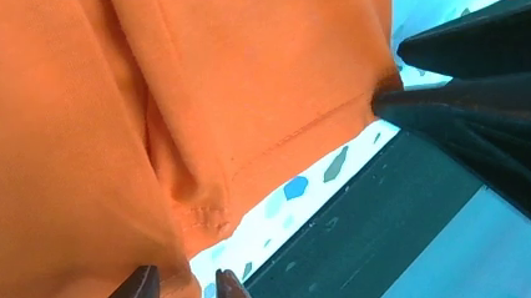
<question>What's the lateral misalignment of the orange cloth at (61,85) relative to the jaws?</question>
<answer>left by 0.028 m</answer>
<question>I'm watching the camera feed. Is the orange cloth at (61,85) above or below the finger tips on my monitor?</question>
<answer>above</answer>
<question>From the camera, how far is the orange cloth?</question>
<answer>about 0.116 m</answer>
